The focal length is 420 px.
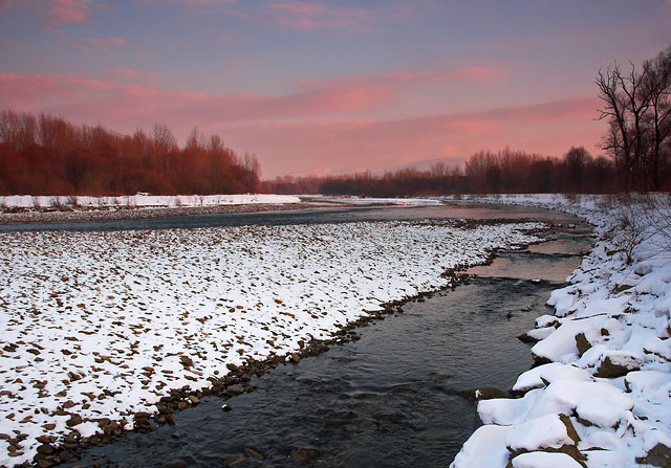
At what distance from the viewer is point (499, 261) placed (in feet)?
72.4

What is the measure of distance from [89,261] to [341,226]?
759 inches

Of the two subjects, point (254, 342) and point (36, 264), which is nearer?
point (254, 342)

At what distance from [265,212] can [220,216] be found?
34.3 feet

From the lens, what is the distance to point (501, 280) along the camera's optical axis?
17.7 meters

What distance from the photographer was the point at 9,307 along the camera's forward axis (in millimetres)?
10250

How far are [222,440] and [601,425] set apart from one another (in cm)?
536

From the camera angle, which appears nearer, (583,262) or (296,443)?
(296,443)

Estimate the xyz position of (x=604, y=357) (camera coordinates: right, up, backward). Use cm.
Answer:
(434, -200, -679)

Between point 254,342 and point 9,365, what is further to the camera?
point 254,342

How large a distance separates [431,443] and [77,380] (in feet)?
20.5

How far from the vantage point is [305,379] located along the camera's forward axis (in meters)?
8.84

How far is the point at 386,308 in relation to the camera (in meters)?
13.8

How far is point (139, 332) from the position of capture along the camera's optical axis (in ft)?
31.8

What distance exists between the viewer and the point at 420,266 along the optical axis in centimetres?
1894

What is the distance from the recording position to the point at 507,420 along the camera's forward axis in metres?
6.29

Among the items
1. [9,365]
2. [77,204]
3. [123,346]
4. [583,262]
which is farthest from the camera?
[77,204]

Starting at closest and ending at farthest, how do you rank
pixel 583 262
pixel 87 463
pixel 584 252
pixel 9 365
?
pixel 87 463 → pixel 9 365 → pixel 583 262 → pixel 584 252

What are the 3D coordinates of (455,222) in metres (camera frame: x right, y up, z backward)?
(11.26, 1.08, -39.47)

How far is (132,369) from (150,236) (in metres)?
16.8

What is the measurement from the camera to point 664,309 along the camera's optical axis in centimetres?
789

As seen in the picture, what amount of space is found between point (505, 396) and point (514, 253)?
1834cm

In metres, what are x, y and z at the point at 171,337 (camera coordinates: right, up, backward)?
(-3.79, -2.40, -9.72)
